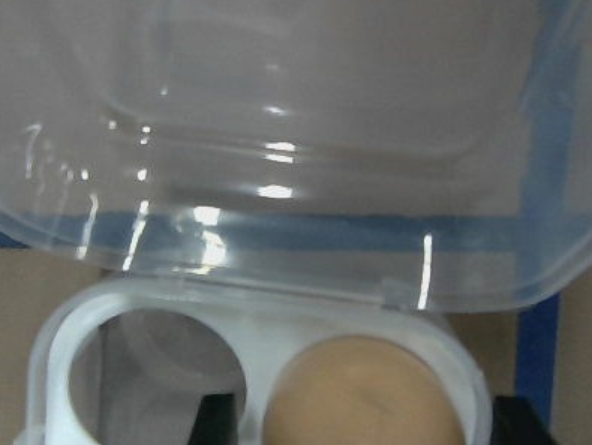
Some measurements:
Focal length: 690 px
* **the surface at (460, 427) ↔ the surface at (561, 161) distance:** 3 inches
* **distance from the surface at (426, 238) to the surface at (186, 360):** 3 inches
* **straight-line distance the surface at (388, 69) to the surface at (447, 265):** 2 inches
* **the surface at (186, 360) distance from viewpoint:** 7 inches
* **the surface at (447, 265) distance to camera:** 7 inches
